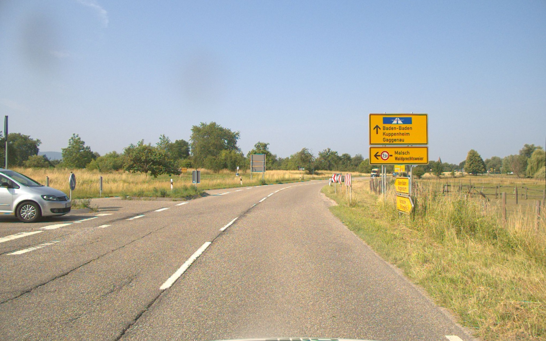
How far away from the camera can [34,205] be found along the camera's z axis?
13421mm

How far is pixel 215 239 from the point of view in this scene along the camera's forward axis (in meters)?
10.7

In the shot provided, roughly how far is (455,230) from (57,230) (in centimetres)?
1016

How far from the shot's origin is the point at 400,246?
29.6 ft

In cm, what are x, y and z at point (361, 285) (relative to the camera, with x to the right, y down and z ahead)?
(118, 158, 649)

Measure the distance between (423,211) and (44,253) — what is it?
976 cm

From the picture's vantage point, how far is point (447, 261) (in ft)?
26.2

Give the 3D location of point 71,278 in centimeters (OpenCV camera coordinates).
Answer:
(-299, 153, 666)

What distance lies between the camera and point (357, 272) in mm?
7291

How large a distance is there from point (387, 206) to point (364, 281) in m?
10.2

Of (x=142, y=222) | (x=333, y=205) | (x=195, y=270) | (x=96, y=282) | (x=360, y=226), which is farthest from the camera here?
(x=333, y=205)

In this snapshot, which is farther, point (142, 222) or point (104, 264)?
point (142, 222)

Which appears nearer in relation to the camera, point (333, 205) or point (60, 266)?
point (60, 266)

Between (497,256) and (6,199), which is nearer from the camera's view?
(497,256)

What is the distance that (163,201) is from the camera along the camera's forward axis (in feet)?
77.6

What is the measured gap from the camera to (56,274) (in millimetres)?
6908

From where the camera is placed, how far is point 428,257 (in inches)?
298

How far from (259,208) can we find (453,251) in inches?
449

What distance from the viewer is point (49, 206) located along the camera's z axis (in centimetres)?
1354

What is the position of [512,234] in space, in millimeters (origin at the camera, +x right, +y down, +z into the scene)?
(5655, 1528, 11060)

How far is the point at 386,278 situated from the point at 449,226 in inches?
211

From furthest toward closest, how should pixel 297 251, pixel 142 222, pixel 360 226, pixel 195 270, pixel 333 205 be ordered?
1. pixel 333 205
2. pixel 142 222
3. pixel 360 226
4. pixel 297 251
5. pixel 195 270

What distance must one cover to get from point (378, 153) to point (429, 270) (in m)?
11.8
